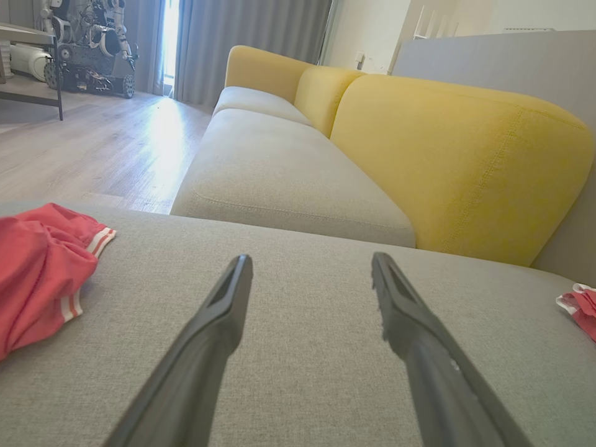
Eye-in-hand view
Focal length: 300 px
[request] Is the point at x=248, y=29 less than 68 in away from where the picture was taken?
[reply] No.
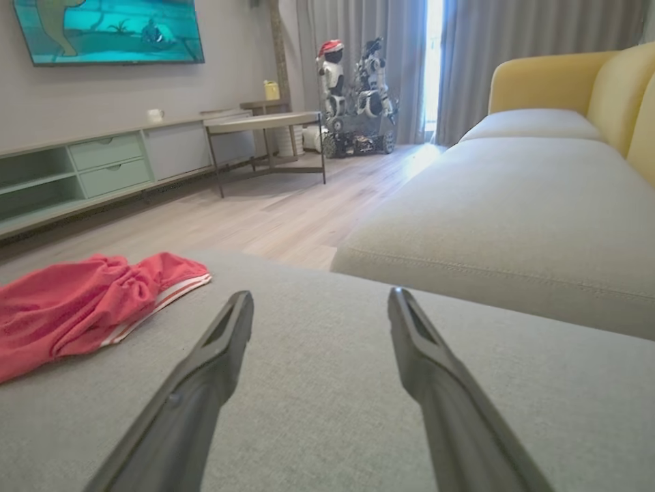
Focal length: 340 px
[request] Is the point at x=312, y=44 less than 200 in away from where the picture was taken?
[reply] Yes.
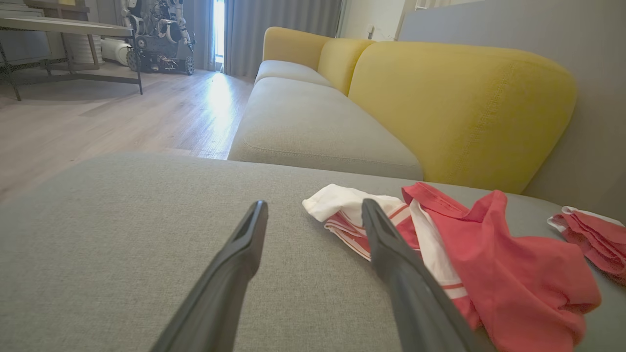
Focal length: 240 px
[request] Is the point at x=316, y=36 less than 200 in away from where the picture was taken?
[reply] Yes.
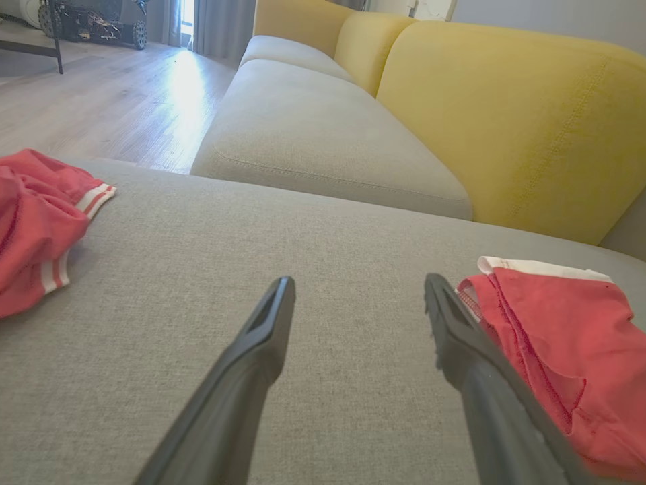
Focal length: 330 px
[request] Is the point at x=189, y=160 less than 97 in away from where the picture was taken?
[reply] Yes.
